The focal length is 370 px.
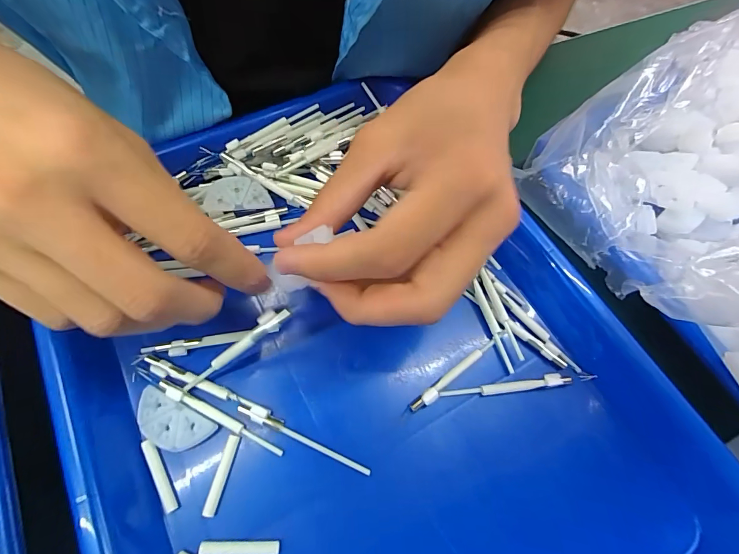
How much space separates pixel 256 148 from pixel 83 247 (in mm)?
128

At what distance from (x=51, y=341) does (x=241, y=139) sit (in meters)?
0.146

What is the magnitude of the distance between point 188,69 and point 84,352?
6.22 inches

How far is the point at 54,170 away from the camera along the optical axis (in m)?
0.117

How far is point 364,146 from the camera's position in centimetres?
16.5

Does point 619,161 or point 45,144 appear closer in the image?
point 45,144

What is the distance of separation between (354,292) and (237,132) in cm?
14.6

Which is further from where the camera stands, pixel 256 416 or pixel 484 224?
pixel 256 416

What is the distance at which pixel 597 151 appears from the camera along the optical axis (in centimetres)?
20.7

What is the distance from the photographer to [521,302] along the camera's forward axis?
8.30 inches

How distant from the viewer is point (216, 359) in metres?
0.178

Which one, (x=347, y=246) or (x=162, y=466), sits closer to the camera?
(x=347, y=246)

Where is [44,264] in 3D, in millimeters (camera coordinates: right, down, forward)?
(-111, -4, 125)

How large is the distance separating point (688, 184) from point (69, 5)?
1.099 feet

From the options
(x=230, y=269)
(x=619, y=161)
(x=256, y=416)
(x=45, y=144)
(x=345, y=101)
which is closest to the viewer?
(x=45, y=144)

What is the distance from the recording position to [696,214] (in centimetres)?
22.1

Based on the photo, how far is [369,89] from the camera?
9.76 inches

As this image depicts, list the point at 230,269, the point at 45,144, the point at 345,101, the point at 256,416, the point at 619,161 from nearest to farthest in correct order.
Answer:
1. the point at 45,144
2. the point at 230,269
3. the point at 256,416
4. the point at 619,161
5. the point at 345,101

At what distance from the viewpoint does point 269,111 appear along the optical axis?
0.768 feet

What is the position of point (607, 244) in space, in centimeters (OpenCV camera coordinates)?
(12.2, -1.6, 18.8)

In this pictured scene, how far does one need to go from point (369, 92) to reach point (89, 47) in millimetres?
153

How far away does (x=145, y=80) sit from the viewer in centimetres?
19.2

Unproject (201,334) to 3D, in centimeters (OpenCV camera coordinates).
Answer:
(-8.9, 3.0, 19.4)
